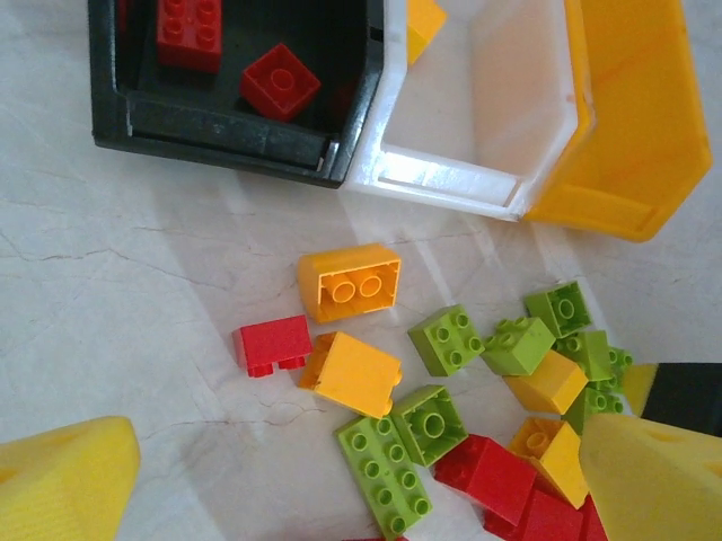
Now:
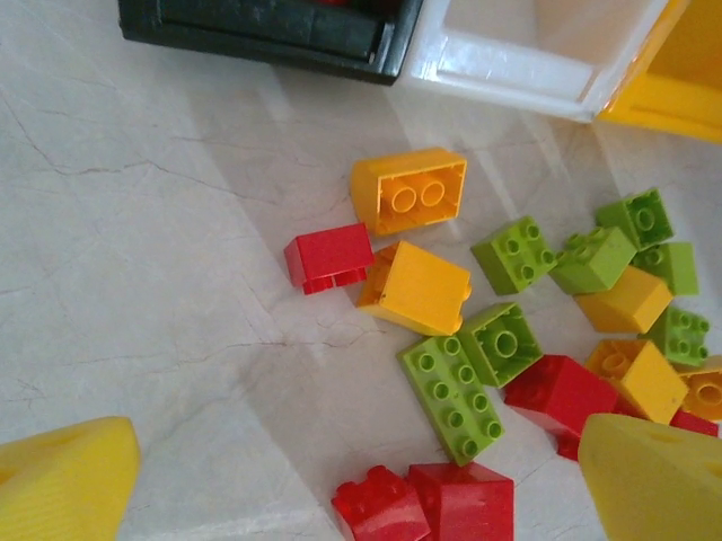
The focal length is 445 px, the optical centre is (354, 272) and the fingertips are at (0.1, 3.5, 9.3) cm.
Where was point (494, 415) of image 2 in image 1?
[422, 492]
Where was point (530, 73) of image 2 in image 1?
[461, 182]
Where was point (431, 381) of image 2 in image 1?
[364, 459]
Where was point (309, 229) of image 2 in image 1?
[255, 315]
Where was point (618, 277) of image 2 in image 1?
[538, 364]
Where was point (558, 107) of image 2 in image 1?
[487, 209]
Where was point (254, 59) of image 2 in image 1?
[214, 164]
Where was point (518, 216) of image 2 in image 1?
[452, 303]
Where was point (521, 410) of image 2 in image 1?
[449, 487]
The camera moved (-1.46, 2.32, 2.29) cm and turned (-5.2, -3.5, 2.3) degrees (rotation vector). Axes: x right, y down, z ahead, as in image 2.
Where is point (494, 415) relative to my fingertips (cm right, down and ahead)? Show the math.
Same point in image 1: (422, 492)
Lens distortion: small
Without the rotation = (422, 492) rotated by (5.2, 3.5, -2.3) degrees = (455, 443)
Disparity in x = 455 - 494 = -39 px
Pixels from centre = 455 - 354 = 101 px
Depth = (focal length * move right - pixels from centre * move ahead) / disparity = (445 * (-1.46) - 101 * 2.29) / (-39) = (-649.7 - 231.29) / (-39) = -880.99 / (-39) = 22.6 cm
Right of the camera = (x - centre x) * depth / focal length = (494 - 354) * 22.6 / 445 = 7.1 cm
Down from the camera = (y - centre y) * depth / focal length = (415 - 272) * 22.6 / 445 = 7.3 cm
From the fingertips = (right, down, depth) - fingertips = (7.1, 7.3, 22.6) - (0.1, 3.5, 9.3) = (7.0, 3.8, 13.3) cm
Would closing now pinch that exact spot? no
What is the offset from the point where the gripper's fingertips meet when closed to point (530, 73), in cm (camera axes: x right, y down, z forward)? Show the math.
Same point in image 1: (461, 182)
Lens distortion: small
Without the rotation = (461, 182) rotated by (5.2, 3.5, -2.3) degrees = (488, 132)
Disparity in y = 132 - 73 = 59 px
Pixels from centre = 132 - 272 = -140 px
Depth = (focal length * move down - pixels from centre * move ahead) / disparity = (445 * 2.32 - (-140) * 2.29) / 59 = (1032.4 - (-320.6)) / 59 = 1353 / 59 = 22.9 cm
Right of the camera: about 9.2 cm
Down from the camera: about -10.3 cm
From the fingertips = (right, down, depth) - fingertips = (9.2, -10.3, 22.9) - (0.1, 3.5, 9.3) = (9.1, -13.8, 13.6) cm
Would closing now pinch that exact spot? no
